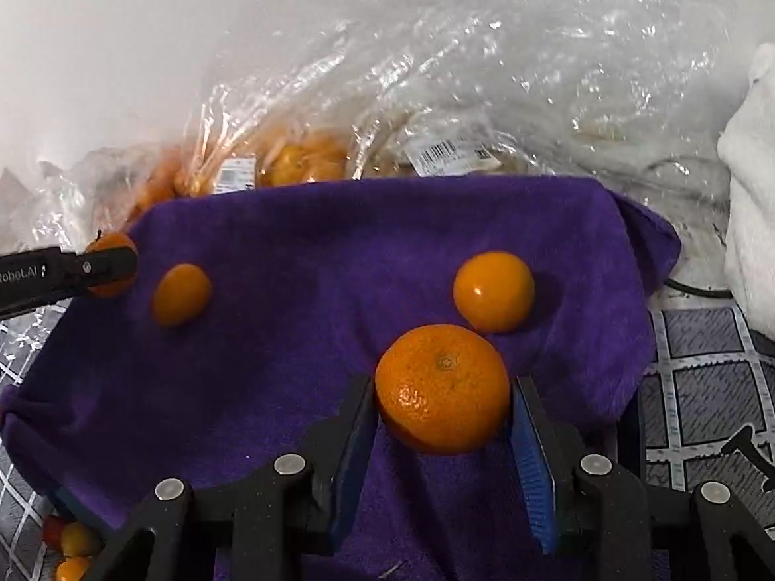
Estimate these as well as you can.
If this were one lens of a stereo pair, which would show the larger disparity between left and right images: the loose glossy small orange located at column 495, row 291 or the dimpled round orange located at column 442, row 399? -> the dimpled round orange
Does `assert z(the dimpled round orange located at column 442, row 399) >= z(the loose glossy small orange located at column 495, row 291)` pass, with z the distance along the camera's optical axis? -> no
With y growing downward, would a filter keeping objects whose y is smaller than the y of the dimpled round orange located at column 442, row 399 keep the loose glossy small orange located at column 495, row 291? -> yes
